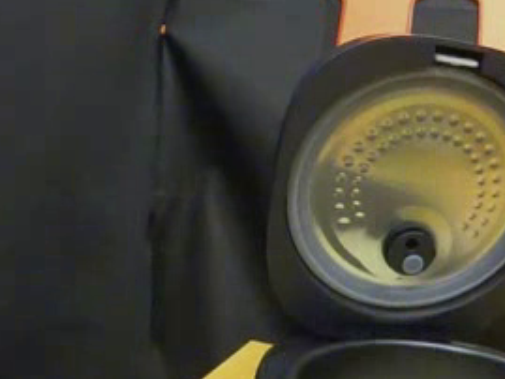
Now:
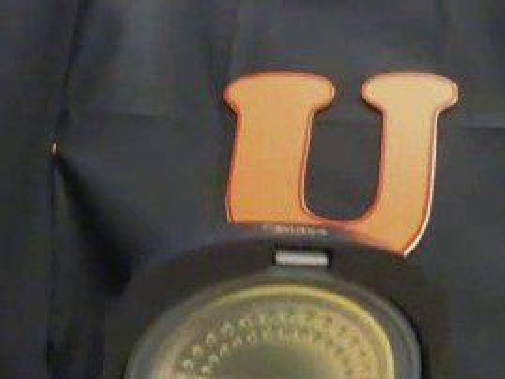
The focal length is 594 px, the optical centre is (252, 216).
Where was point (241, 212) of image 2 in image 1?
hidden
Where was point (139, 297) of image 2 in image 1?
[320, 90]
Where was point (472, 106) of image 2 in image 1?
out of view
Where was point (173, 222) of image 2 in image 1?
[281, 99]
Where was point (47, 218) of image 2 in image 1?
[155, 99]
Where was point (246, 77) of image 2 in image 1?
out of view
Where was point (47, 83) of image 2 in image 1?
out of view
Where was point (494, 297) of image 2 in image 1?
out of view
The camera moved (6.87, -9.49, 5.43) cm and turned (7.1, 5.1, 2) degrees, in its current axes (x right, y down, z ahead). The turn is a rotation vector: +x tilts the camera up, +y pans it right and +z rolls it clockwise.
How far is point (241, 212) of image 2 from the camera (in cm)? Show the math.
Same point in image 1: hidden, so can't triangulate
Estimated depth ≈ 78.1 cm
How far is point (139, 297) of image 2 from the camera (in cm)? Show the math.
Same point in image 1: (320, 90)
Lens distortion: too large to triangulate
Estimated depth ≈ 31.9 cm
